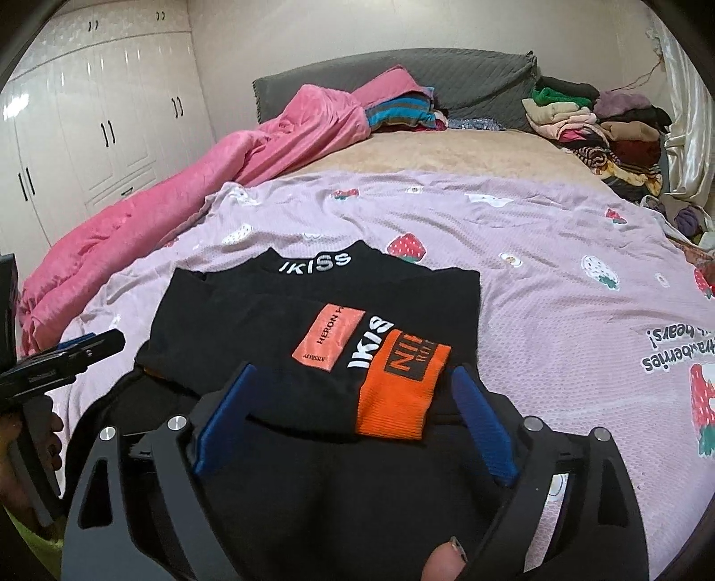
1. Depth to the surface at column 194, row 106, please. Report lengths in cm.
About 189.4 centimeters.
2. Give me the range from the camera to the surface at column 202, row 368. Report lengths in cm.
About 21.6 centimeters.
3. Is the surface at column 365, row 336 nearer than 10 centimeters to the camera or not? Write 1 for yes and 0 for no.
0
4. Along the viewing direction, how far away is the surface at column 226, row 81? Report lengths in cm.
About 181.4 centimeters.
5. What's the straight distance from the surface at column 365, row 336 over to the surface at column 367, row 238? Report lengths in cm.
About 19.4 centimeters.
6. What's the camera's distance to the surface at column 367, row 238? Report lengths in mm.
About 382 millimeters.
